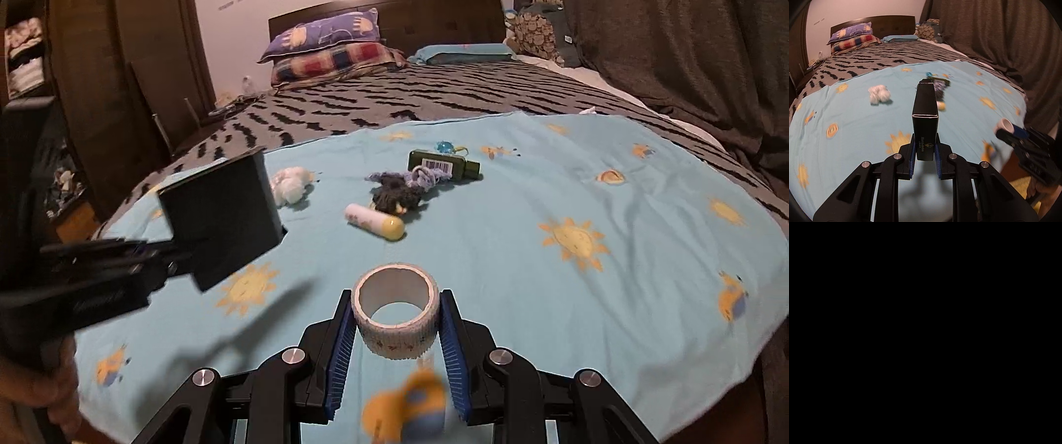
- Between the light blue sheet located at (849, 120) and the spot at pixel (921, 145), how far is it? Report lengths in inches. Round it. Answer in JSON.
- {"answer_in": 9}
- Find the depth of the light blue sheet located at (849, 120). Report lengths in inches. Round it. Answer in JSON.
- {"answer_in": 9}
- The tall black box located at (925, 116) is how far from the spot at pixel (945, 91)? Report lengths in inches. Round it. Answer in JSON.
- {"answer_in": 11}
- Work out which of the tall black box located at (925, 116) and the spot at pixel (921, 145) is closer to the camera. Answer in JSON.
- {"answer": "tall black box located at (925, 116)"}
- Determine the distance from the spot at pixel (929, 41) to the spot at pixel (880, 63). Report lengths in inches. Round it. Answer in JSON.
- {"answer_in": 49}
